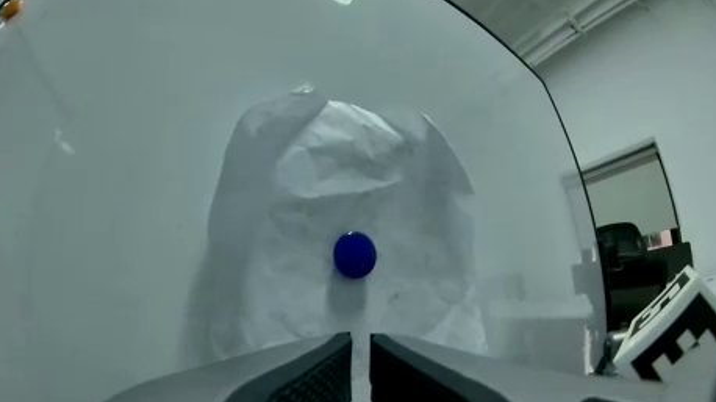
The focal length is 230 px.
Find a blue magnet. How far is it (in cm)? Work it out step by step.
Location: (354, 254)
Edge pixels: (354, 232), (354, 277)
Size in pixels = 277 - 232 = 45 px
Real size ≈ 2.9 cm
Distance = focal length * real size / size in pixels = 230 * 2.9 / 45 = 14.8 cm
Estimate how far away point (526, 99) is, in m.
0.45
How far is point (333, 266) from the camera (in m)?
0.14
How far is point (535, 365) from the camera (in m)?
0.23
